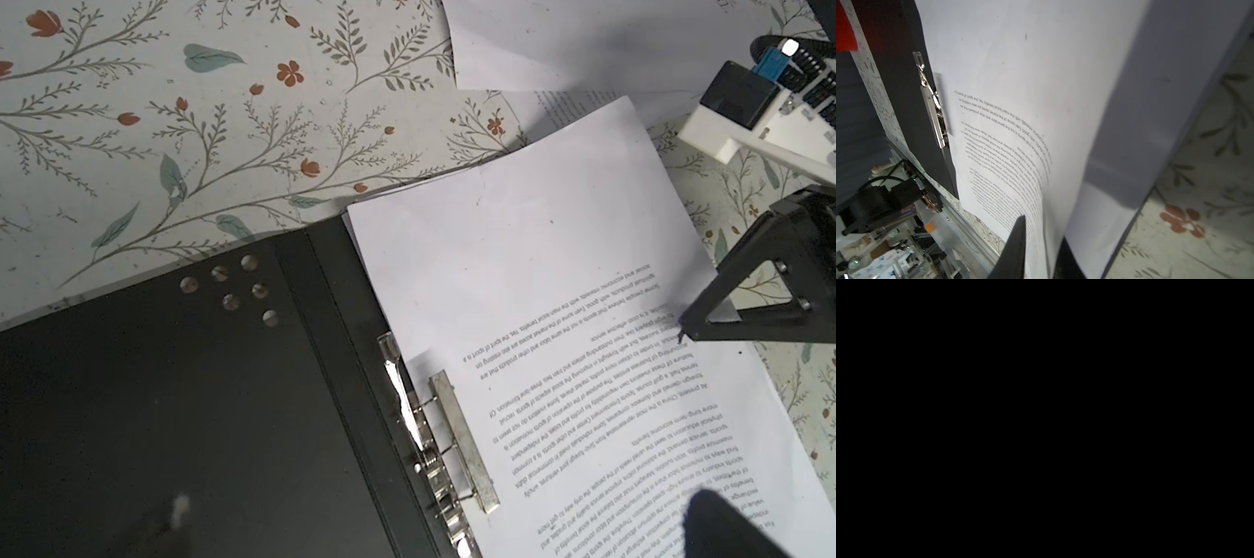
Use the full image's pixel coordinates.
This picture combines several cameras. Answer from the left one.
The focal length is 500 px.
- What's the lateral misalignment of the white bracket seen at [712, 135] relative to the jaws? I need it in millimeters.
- 154 mm to the right or so.
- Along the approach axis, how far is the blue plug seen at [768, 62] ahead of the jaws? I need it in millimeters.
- Around 218 mm forward.
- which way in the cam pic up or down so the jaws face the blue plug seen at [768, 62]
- I'd say up.
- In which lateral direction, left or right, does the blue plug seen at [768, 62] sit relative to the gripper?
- Right, no doubt.
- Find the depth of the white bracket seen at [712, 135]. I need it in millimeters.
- The white bracket seen at [712, 135] sits about 275 mm away.
